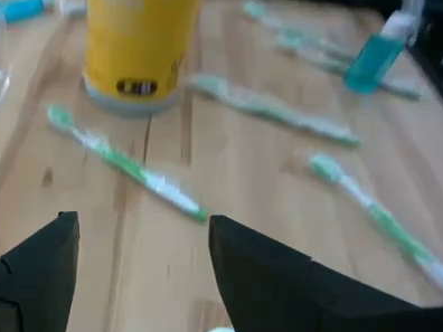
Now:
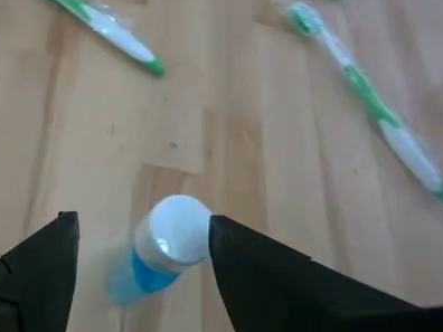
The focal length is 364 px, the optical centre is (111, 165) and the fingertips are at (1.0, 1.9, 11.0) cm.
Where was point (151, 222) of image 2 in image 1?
out of view
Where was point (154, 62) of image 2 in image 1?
[199, 211]
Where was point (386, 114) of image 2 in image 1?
[415, 247]
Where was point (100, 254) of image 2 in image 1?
out of view
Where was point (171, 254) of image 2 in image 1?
out of view
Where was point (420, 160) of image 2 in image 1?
out of view
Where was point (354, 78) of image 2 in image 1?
[377, 215]
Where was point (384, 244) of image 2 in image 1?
out of view
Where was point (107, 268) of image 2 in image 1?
out of view
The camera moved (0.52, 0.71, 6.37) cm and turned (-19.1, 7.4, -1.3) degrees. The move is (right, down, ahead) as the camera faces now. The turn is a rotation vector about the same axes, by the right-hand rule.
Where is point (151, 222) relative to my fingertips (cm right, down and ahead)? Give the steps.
In image 1: out of view, so can't triangulate
Depth by eye ≈ 12.8 cm
Right of the camera = (x - centre x) · depth / focal length = (151 - 111) · 12.8 / 364 = 1.4 cm
Down from the camera = (y - centre y) · depth / focal length = (222 - 165) · 12.8 / 364 = 2.0 cm
Offset = (right, down, depth) - fingertips = (1.4, 2.0, 12.8) - (1.0, 1.9, 11.0) = (0.4, 0.1, 1.8) cm
If I closed now, would that point be between the fingertips? no
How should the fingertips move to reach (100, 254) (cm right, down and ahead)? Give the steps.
In image 1: out of view, so can't triangulate
Depth by eye ≈ 19.8 cm
Right of the camera = (x - centre x) · depth / focal length = (100 - 111) · 19.8 / 364 = -0.6 cm
Down from the camera = (y - centre y) · depth / focal length = (254 - 165) · 19.8 / 364 = 4.8 cm
Offset = (right, down, depth) - fingertips = (-0.6, 4.8, 19.8) - (1.0, 1.9, 11.0) = (-1.6, 2.9, 8.8) cm
If I closed now, would that point be between the fingertips? no
